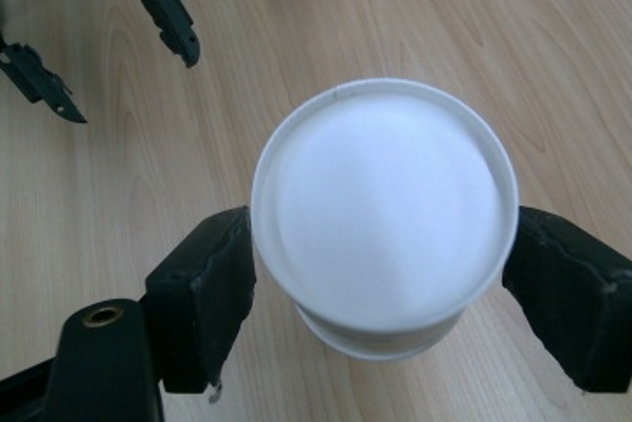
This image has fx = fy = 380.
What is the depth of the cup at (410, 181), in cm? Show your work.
Physical span ≈ 5.4 cm
Edge pixels: (293, 299), (477, 115)
Span in the image = √((477 − 293)² + (299 − 115)²) = 260 px
Distance from the camera = focal length × physical span / span in the image = 380 × 5.4 / 260 = 7.9 cm
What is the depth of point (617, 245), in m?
0.242
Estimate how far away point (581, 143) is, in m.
0.265
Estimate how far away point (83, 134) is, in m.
0.301
